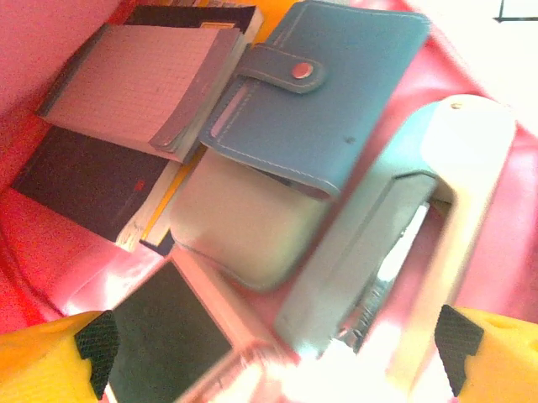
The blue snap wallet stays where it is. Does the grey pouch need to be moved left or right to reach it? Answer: right
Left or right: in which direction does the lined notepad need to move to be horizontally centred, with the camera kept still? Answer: right
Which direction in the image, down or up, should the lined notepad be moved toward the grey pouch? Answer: down
